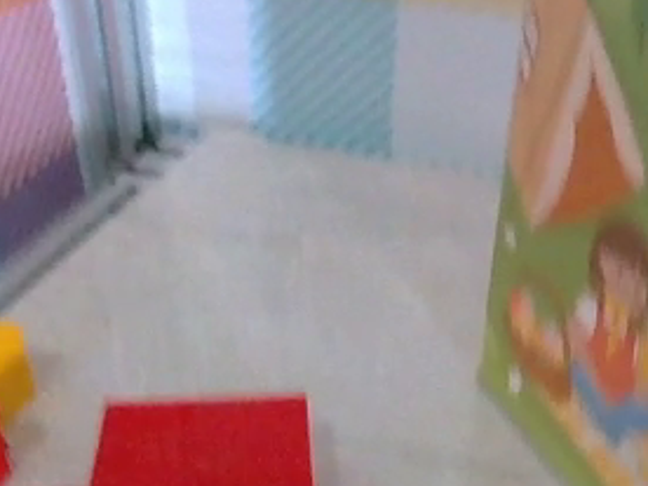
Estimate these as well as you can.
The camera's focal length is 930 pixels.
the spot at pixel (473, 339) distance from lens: 37.5 cm
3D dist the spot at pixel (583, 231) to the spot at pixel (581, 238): 0.3 cm
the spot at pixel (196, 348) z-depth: 37.2 cm
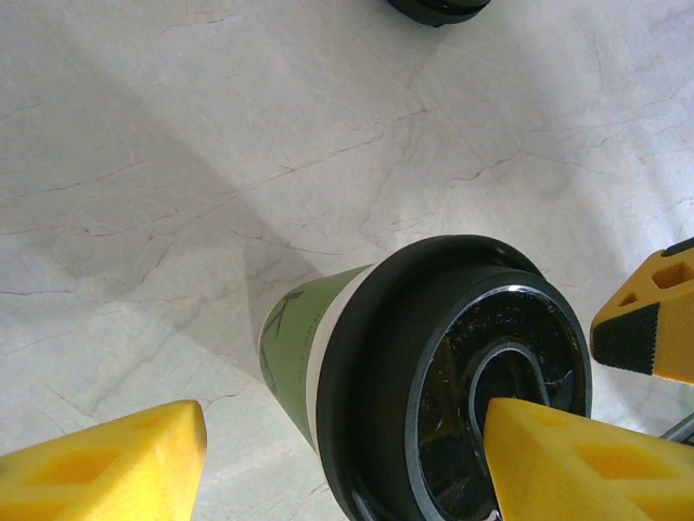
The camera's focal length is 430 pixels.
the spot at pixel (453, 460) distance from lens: 10.5 cm
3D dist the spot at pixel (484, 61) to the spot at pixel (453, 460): 26.4 cm
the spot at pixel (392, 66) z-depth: 25.0 cm
